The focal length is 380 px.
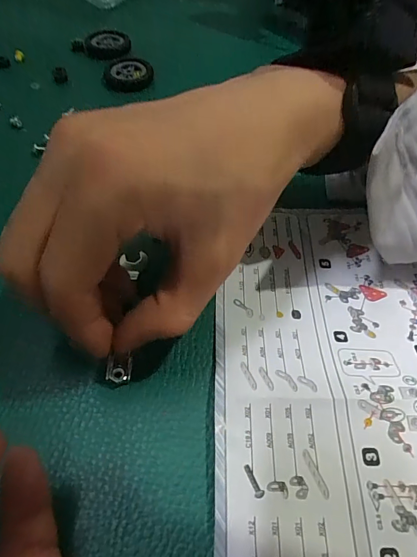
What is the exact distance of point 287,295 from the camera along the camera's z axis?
0.612 ft

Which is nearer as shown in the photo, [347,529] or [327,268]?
[347,529]

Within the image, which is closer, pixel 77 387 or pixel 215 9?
pixel 77 387

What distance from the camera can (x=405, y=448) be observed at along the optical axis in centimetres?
14.0

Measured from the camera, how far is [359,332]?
0.574ft

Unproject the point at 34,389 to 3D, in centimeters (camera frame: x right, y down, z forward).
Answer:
(-7.0, 4.5, 15.5)

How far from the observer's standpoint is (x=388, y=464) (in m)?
0.137

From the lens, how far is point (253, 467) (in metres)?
0.137

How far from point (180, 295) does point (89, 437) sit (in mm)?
65

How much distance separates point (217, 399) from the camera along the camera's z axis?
0.490 ft

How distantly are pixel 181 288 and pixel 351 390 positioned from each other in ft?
0.257

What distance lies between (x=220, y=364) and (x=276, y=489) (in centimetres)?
4.9

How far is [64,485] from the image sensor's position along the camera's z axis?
0.446 ft

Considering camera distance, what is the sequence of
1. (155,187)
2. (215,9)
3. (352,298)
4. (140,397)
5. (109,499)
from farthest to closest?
(215,9) > (352,298) > (140,397) > (109,499) > (155,187)

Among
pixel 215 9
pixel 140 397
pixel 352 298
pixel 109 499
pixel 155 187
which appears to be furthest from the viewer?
pixel 215 9

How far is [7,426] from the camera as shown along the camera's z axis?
0.146 m

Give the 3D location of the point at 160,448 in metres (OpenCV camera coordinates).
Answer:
(-0.018, 0.064, 0.145)

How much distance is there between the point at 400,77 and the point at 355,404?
0.139 m

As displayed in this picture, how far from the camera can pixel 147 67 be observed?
0.303m

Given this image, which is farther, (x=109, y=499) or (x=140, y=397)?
(x=140, y=397)

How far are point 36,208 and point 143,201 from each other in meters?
0.039

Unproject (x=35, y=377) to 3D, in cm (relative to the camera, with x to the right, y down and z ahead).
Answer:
(-7.1, 4.1, 15.8)

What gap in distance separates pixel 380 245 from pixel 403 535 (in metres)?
0.113
